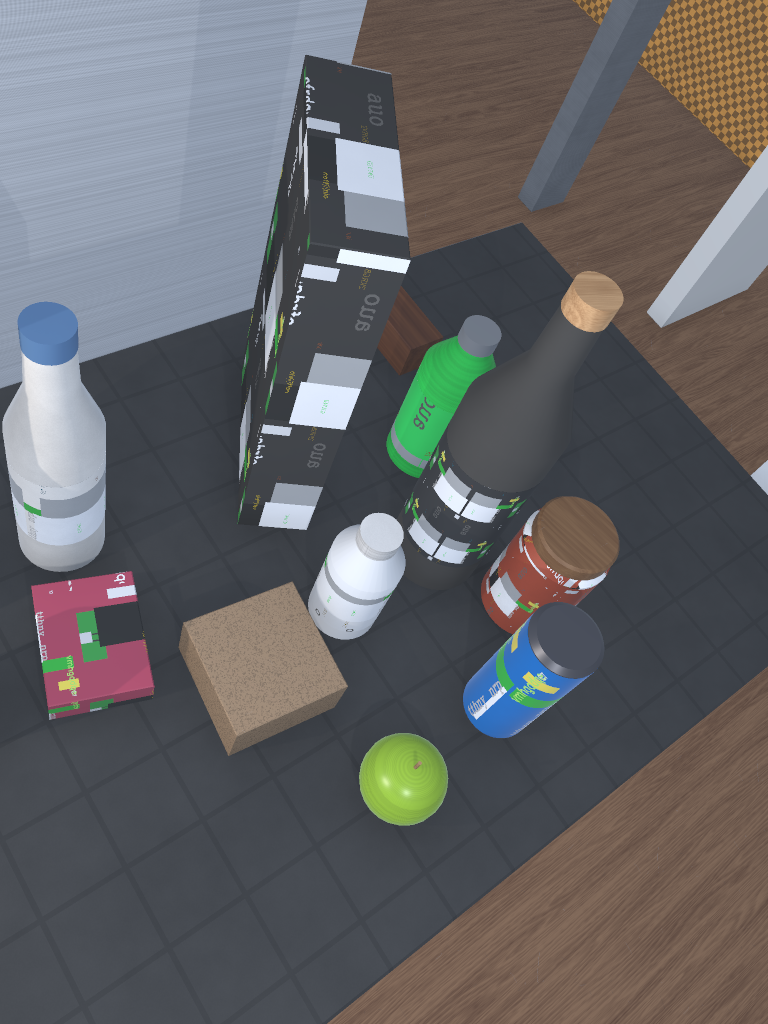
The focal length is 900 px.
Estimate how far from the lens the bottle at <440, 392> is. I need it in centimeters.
Close to 68.9 cm.
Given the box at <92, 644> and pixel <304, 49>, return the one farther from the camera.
The more distant is pixel <304, 49>.
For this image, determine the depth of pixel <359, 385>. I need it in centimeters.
Looks like 56.9 cm.
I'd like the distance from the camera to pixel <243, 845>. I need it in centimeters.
Depth: 58.7 cm.
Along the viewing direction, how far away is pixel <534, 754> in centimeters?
Estimated at 67.4 cm.
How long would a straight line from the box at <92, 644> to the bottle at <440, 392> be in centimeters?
31.2 cm
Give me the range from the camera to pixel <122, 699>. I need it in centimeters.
Roughly 60.2 cm.
